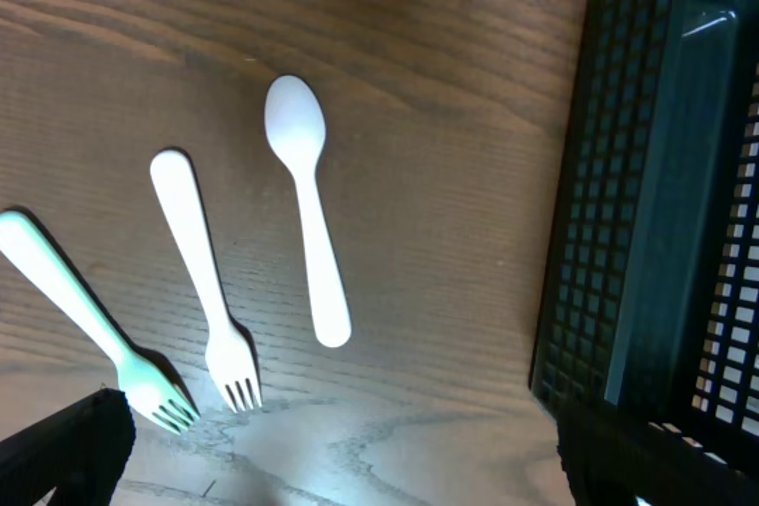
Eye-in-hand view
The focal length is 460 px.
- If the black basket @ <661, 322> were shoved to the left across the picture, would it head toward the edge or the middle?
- the middle
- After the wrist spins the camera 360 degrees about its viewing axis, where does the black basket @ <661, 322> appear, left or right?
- right
